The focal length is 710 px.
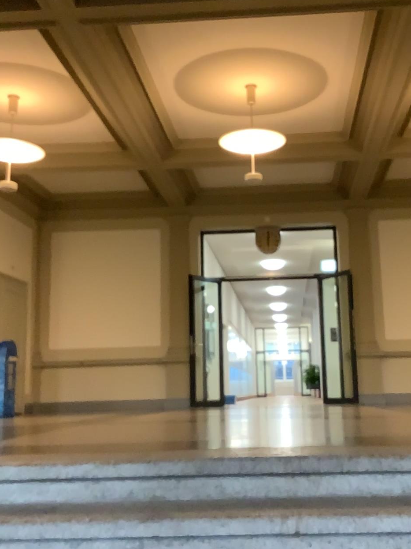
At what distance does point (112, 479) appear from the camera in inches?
106

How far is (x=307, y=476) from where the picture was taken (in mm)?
2608

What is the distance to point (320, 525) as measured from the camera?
7.71 ft

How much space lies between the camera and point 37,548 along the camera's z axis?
95.0 inches

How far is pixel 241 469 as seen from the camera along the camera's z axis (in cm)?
268

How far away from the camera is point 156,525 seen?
8.09 ft

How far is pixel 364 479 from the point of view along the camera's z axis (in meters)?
2.56

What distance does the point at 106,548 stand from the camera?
239cm
